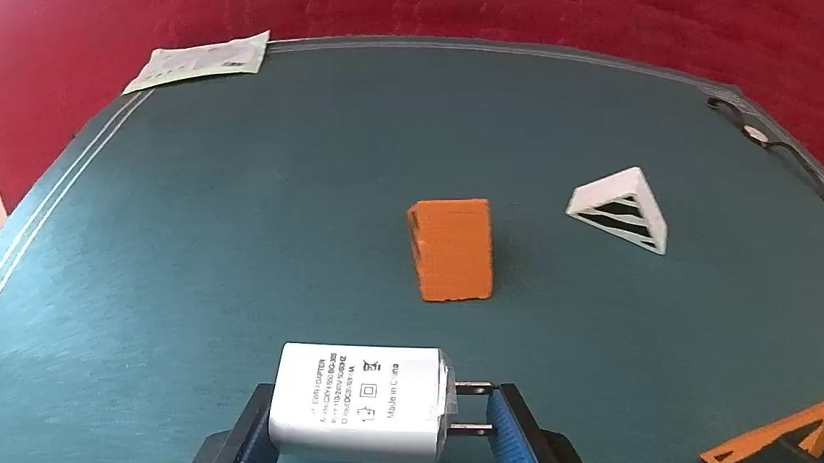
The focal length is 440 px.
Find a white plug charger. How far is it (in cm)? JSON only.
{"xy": [362, 405], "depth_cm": 10.2}
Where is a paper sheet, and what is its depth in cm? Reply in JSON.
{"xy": [201, 69], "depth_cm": 36.4}
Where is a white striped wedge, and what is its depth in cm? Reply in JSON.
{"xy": [621, 211], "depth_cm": 19.9}
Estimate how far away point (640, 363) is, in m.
0.156
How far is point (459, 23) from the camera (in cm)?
43.8
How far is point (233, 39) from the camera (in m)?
0.440
